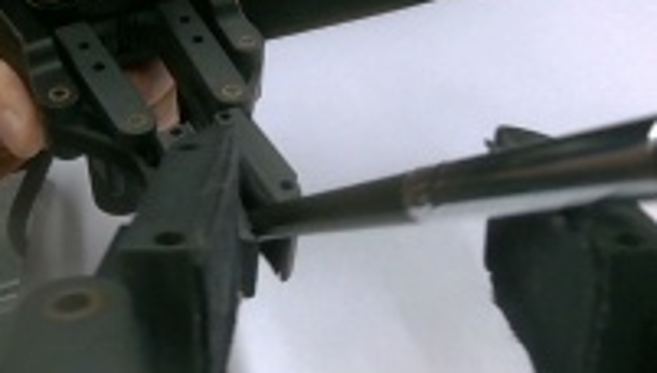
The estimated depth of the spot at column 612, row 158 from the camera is 63 millimeters.
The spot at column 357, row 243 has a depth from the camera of 313 millimeters.
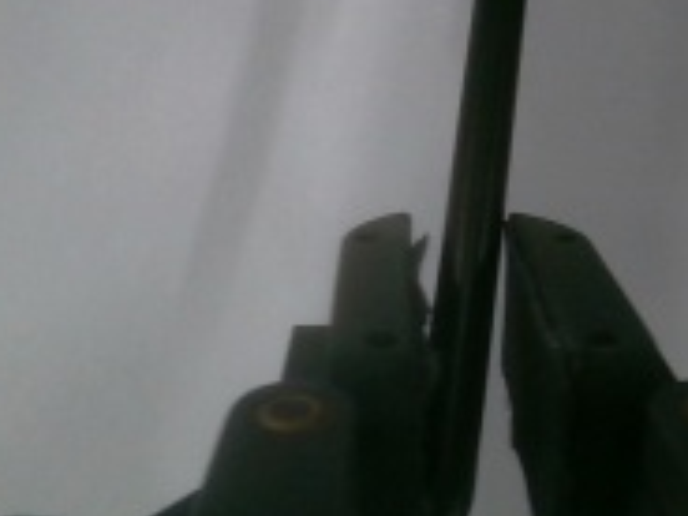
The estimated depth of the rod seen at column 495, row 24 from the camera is 96 millimeters.
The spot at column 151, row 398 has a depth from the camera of 146 millimeters.
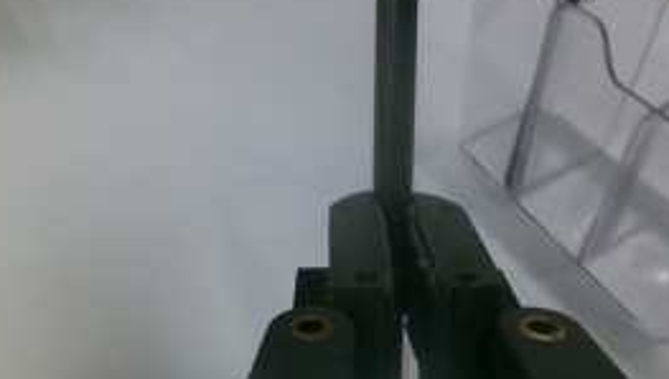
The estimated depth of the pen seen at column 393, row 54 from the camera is 87 millimeters.
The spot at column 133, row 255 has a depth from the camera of 246 millimeters.
